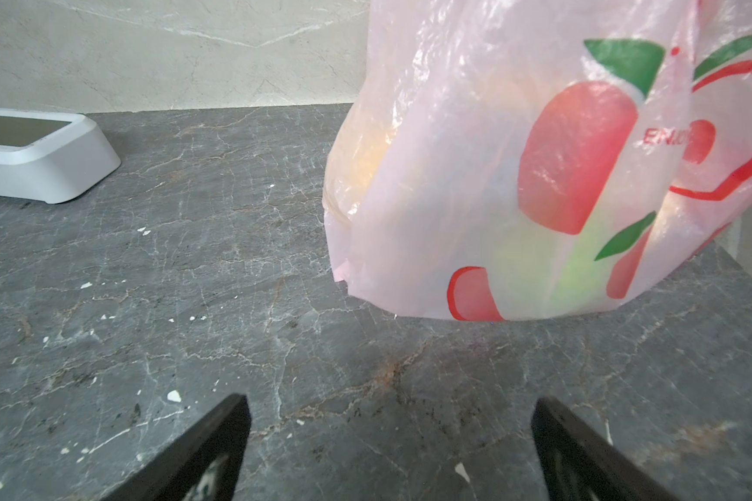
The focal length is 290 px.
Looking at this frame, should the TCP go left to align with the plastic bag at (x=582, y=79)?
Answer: no
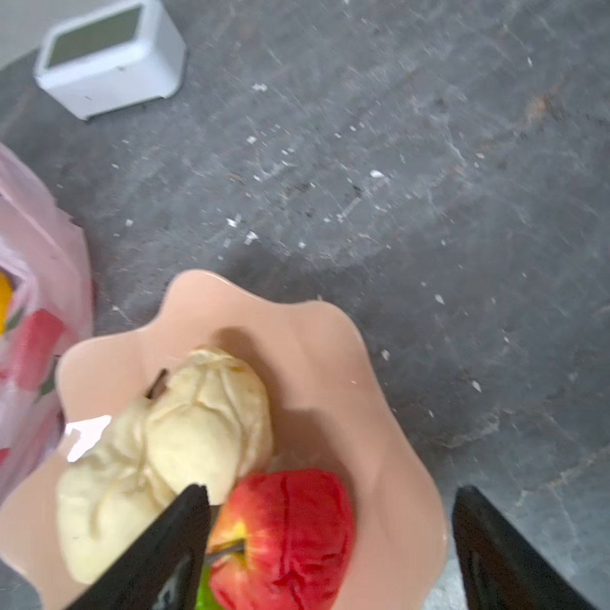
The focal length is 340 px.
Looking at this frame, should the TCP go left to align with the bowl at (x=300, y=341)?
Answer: yes
